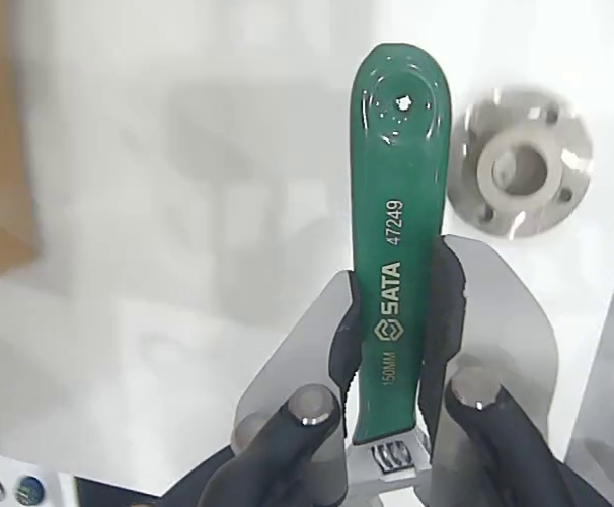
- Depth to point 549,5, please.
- Looks like 16.1 centimetres.
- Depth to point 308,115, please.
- Looks like 20.3 centimetres.
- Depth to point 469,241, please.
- Looks like 11.4 centimetres.
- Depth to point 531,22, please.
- Looks like 16.4 centimetres.
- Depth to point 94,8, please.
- Looks like 22.2 centimetres.
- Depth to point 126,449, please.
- Looks like 29.3 centimetres.
